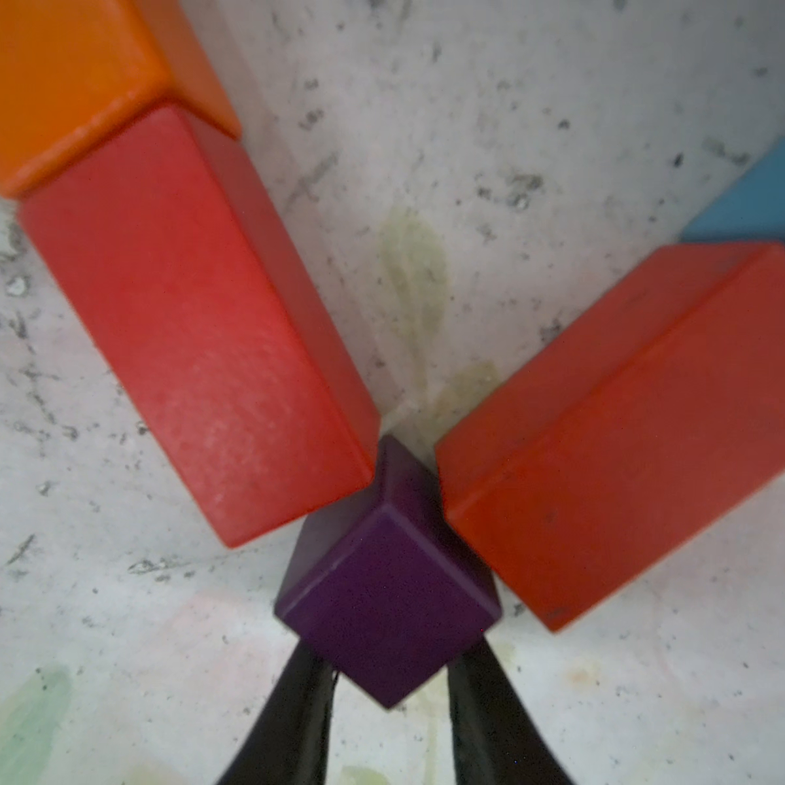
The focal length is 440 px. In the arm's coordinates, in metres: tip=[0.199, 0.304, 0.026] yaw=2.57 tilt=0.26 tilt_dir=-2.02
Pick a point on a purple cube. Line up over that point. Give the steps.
Purple cube: pixel (386, 604)
Spot straight below the gripper: (388, 637)
Gap right in the image ≈ 0.000 m
Gap up in the image ≈ 0.020 m
Image right, in the arm's axes = (cos(yaw), sin(yaw)) = (cos(2.57), sin(2.57)) = (-0.841, 0.541)
Image up, in the arm's axes = (-sin(yaw), cos(yaw)) = (-0.541, -0.841)
Move = gap right × image right + gap up × image up = 0.000 × (-0.841, 0.541) + 0.020 × (-0.541, -0.841) = (-0.011, -0.017) m
Target = tip + move = (0.199, 0.304) + (-0.011, -0.017) = (0.188, 0.287) m
Distance to move = √((-0.011)² + (-0.017)²) = 0.02025 m
Lined up before moving (within 0.02 m)? 0.02025 ≥ 0.02, so no
